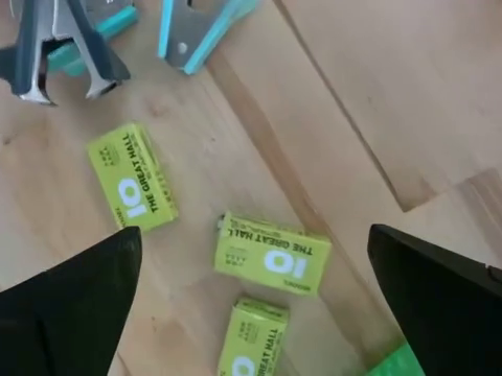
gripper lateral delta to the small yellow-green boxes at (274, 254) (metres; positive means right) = 0.009
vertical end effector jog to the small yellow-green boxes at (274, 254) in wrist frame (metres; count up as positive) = -0.031
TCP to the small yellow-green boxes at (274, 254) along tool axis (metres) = 0.045
